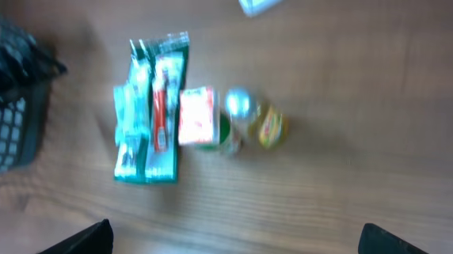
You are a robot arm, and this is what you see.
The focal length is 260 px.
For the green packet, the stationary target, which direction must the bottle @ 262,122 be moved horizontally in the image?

Left

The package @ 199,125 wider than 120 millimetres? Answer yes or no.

No

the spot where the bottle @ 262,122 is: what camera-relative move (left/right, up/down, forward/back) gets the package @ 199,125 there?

Right 82 millimetres / up 2 millimetres / back 28 millimetres

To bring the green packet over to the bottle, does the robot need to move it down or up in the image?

Up

